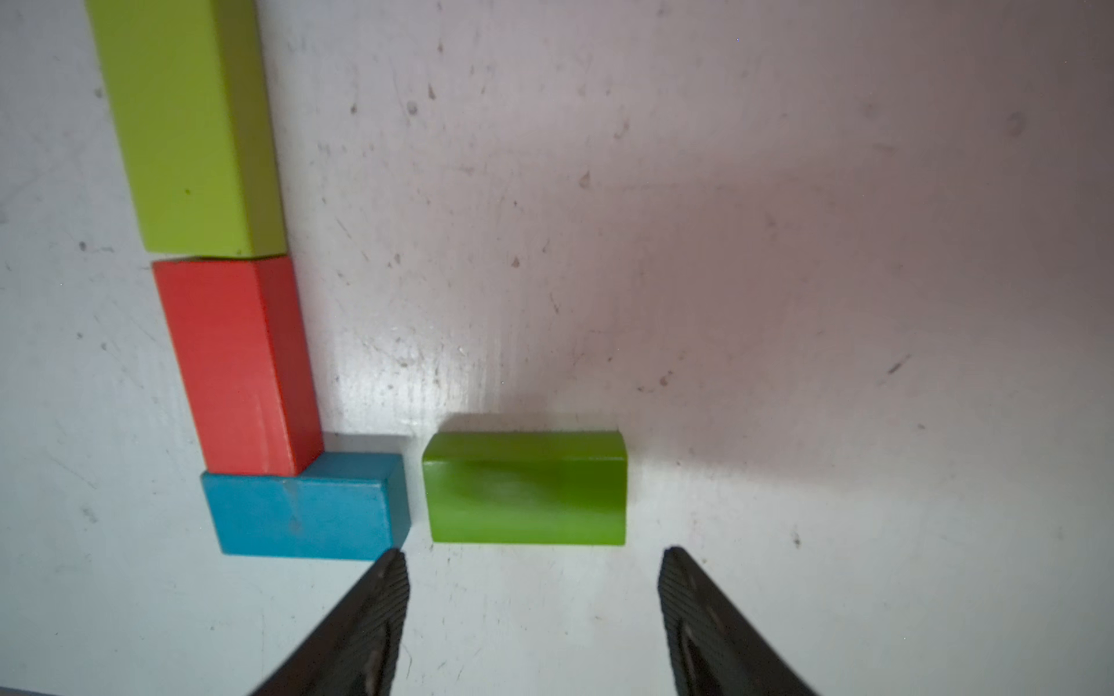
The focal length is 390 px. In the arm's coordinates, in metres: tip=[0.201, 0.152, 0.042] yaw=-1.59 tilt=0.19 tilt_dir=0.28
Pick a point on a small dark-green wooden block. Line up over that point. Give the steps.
Small dark-green wooden block: pixel (524, 488)
Where the gripper would land: (547, 508)
Offset right in the image ≈ -0.007 m
Offset up in the image ≈ 0.006 m
Image right, in the arm's axes = (cos(yaw), sin(yaw)) = (cos(-1.59), sin(-1.59)) = (-0.019, -1.000)
Image up, in the arm's axes = (-sin(yaw), cos(yaw)) = (1.000, -0.019)
Move = offset right × image right + offset up × image up = -0.007 × (-0.019, -1.000) + 0.006 × (1.000, -0.019) = (0.006, 0.007) m
Goal = tip + move = (0.201, 0.152) + (0.006, 0.007) = (0.207, 0.159) m
Distance to move = √(0.006² + 0.007²) = 0.009 m
Lined up already (within 0.02 m)? 0.009 < 0.02, so yes
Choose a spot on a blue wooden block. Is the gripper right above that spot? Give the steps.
Blue wooden block: pixel (300, 513)
Where the gripper would land: (547, 508)
Offset right in the image ≈ -0.079 m
Offset up in the image ≈ -0.008 m
Image right, in the arm's axes = (cos(yaw), sin(yaw)) = (cos(-1.59), sin(-1.59)) = (-0.019, -1.000)
Image up, in the arm's axes = (-sin(yaw), cos(yaw)) = (1.000, -0.019)
Move = offset right × image right + offset up × image up = -0.079 × (-0.019, -1.000) + (-0.008) × (1.000, -0.019) = (-0.006, 0.079) m
Goal = tip + move = (0.201, 0.152) + (-0.006, 0.079) = (0.195, 0.231) m
Distance to move = √((-0.006)² + 0.079²) = 0.079 m
Lined up (within 0.02 m)? 0.079 ≥ 0.02, so no
